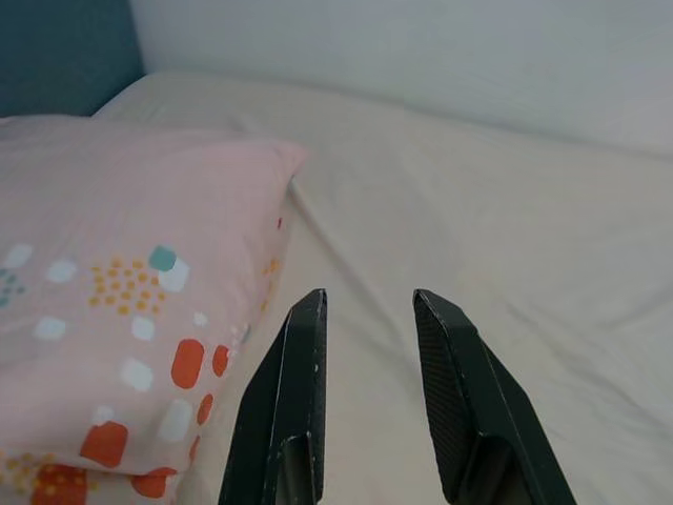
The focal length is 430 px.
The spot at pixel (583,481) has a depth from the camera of 15.3 in.
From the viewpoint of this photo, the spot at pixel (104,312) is 12.0 in away.
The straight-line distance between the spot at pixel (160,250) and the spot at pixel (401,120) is 22.6 in.
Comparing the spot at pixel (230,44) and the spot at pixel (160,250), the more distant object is the spot at pixel (230,44).
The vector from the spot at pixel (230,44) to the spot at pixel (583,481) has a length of 33.6 in.
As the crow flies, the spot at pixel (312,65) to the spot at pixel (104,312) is 26.3 in.
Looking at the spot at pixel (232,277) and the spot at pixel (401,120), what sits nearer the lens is the spot at pixel (232,277).
